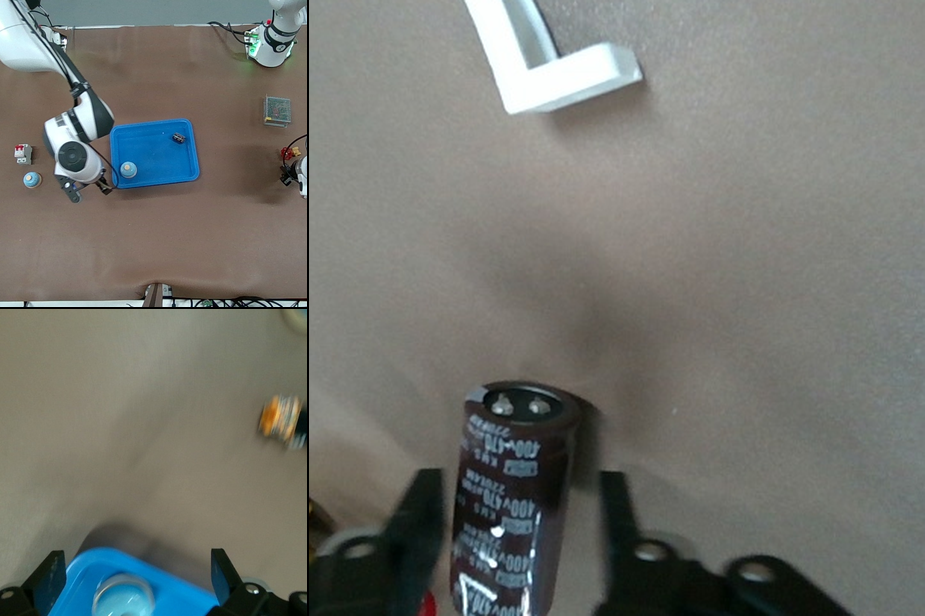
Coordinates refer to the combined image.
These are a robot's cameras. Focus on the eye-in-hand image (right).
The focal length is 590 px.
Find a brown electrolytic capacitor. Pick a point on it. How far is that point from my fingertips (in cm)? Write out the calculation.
Where the fingertips would meet: pixel (518, 523), depth ≈ 16.4 cm
Brown electrolytic capacitor: pixel (514, 513), depth ≈ 14.6 cm
Ahead = object depth - fingertip depth = 14.6 - 16.4 = -1.8 cm
Right of the fingertips ≈ 0.0 cm
Down from the fingertips ≈ -0.9 cm
Straight-line distance = sqrt(ahead^2 + right^2 + down^2) = sqrt((-1.8)^2 + 0.0^2 + (-0.9)^2) = 2.0 cm
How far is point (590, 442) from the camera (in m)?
0.167
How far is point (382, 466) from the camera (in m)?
0.186
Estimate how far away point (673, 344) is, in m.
0.154
